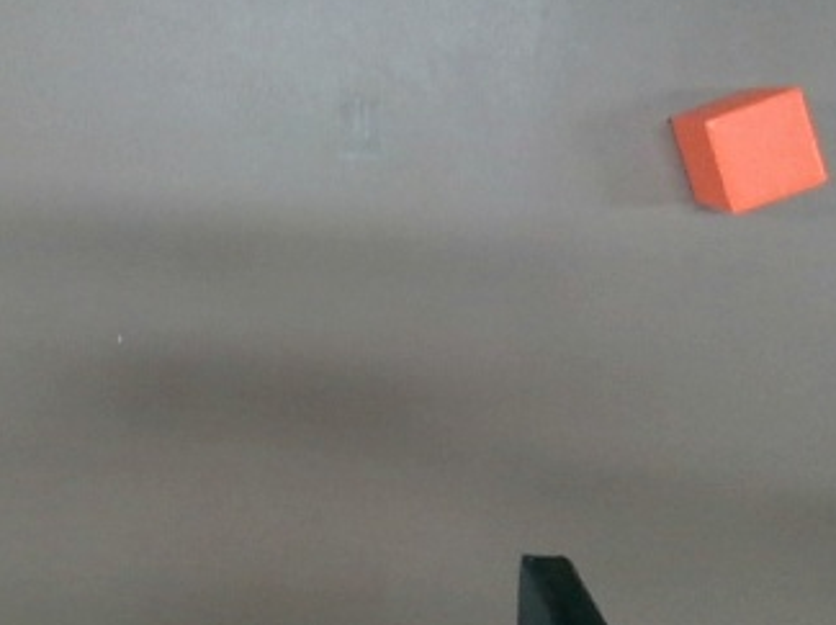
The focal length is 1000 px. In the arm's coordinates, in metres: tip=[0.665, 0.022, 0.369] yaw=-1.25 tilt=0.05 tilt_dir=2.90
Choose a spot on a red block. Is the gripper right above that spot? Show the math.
Red block: pixel (749, 145)
Spot straight below the gripper: (291, 225)
Offset right in the image ≈ 0.226 m
Offset up in the image ≈ 0.043 m
Image right, in the arm's axes = (cos(yaw), sin(yaw)) = (cos(-1.25), sin(-1.25)) = (0.315, -0.949)
Image up, in the arm's axes = (-sin(yaw), cos(yaw)) = (0.949, 0.315)
Move = offset right × image right + offset up × image up = 0.226 × (0.315, -0.949) + 0.043 × (0.949, 0.315) = (0.112, -0.201) m
Target = tip + move = (0.665, 0.022) + (0.112, -0.201) = (0.777, -0.179) m
Length of the move = √(0.112² + (-0.201)²) = 0.230 m
Lined up (within 0.02 m)? 0.230 ≥ 0.02, so no
